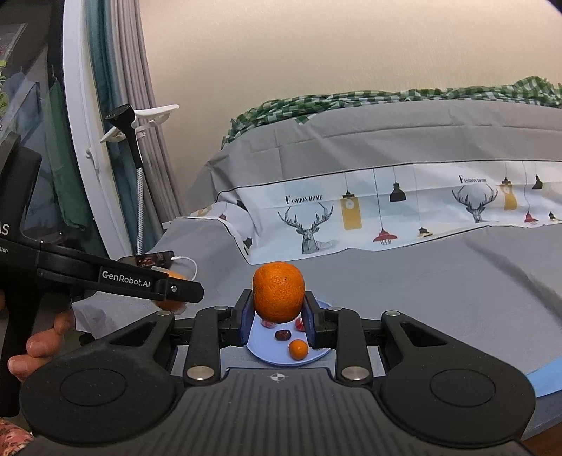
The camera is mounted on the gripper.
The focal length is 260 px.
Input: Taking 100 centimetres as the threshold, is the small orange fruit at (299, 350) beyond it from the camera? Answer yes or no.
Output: No.
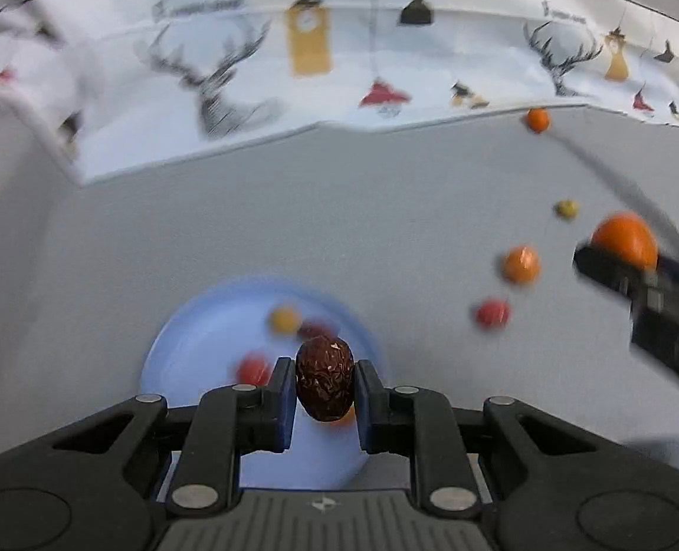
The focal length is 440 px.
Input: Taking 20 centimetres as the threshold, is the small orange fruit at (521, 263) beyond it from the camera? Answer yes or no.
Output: Yes.
